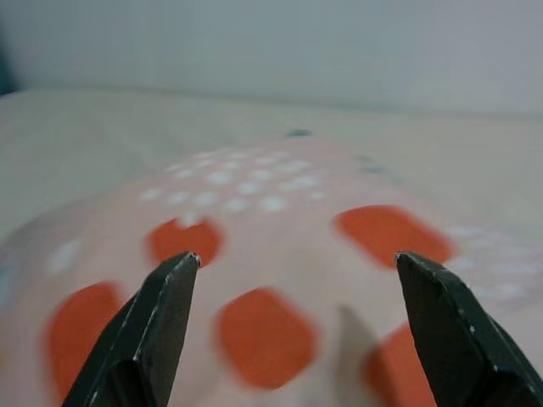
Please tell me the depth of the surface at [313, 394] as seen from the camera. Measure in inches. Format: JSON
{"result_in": 5}
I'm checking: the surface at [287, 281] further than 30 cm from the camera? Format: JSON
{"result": false}
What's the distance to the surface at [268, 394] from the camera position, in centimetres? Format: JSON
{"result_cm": 12}
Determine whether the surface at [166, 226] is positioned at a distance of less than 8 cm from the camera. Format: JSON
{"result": false}
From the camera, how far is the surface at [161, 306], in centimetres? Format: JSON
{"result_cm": 8}
